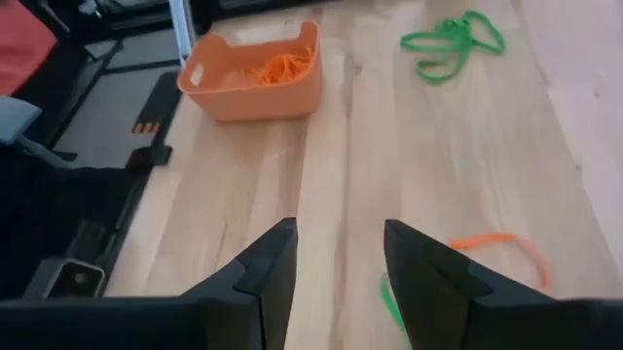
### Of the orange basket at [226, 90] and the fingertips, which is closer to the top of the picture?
the orange basket at [226, 90]

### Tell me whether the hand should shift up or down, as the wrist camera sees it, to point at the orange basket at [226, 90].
up

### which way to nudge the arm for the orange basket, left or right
left

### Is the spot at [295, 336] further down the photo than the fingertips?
yes

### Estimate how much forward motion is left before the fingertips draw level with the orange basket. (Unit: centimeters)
23.1

